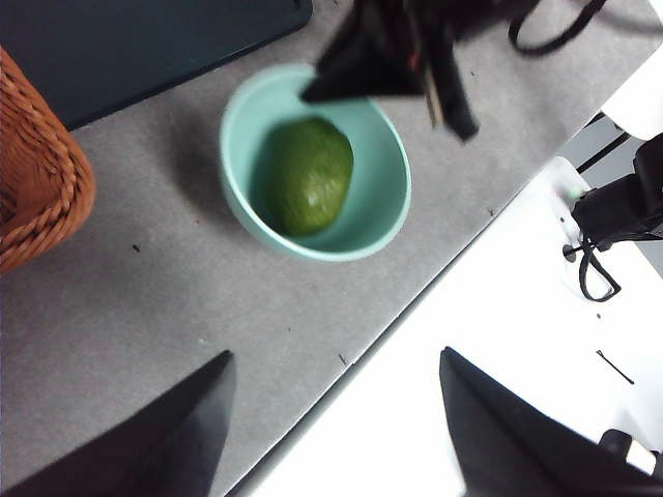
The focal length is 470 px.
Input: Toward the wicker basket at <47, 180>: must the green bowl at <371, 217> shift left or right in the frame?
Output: left
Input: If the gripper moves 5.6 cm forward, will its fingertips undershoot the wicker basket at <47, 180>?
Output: yes
